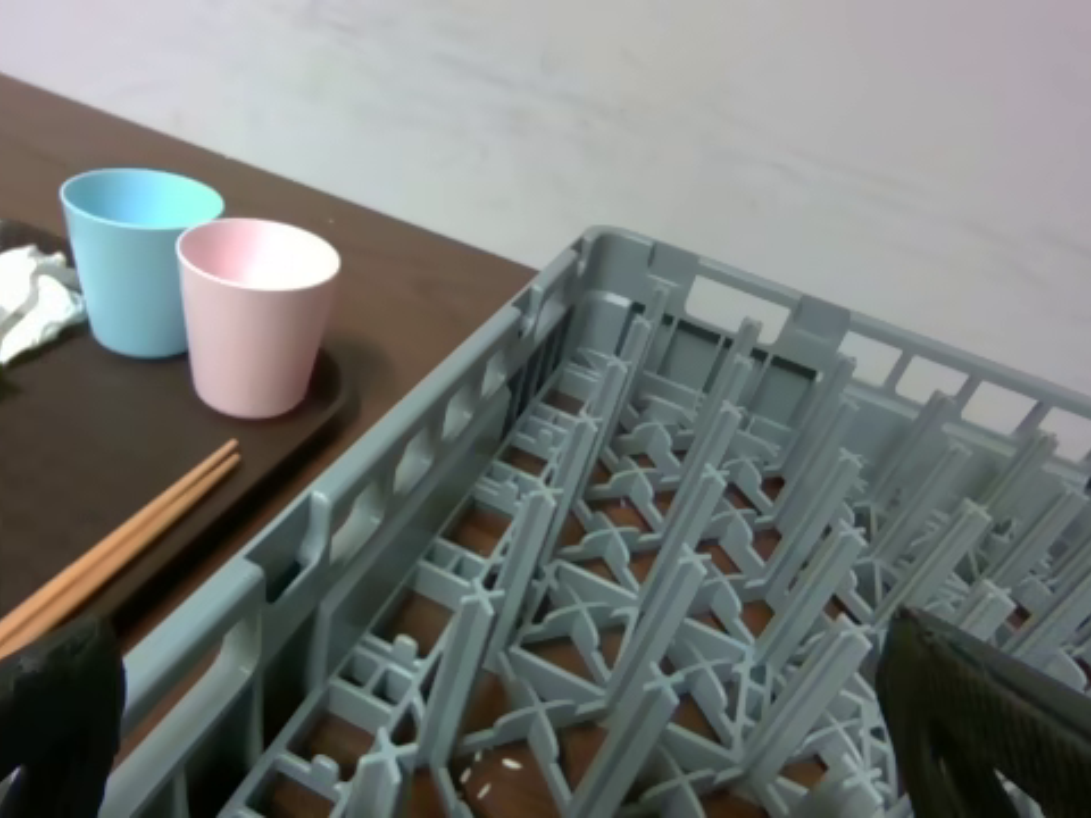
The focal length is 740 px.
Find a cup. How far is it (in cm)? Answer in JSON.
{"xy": [114, 241], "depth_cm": 34.2}
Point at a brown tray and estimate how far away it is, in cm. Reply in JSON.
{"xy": [7, 473], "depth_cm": 31.5}
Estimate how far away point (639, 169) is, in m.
0.57
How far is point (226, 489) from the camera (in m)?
0.33
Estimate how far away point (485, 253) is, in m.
0.64
